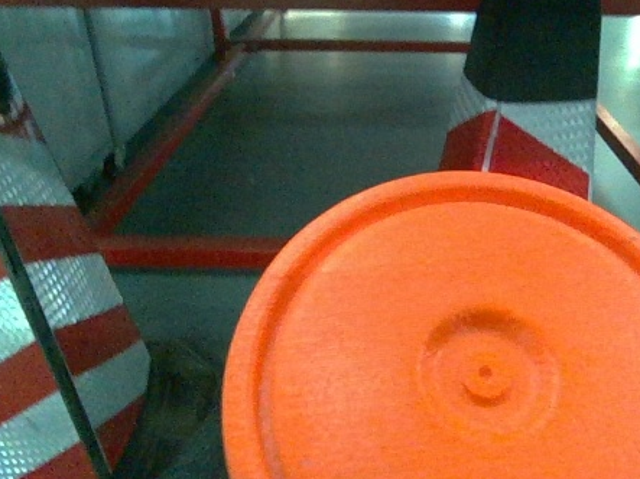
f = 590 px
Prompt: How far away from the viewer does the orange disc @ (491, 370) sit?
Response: 6.2 centimeters.

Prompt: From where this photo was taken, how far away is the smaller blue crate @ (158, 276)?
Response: This photo doesn't show any smaller blue crate.

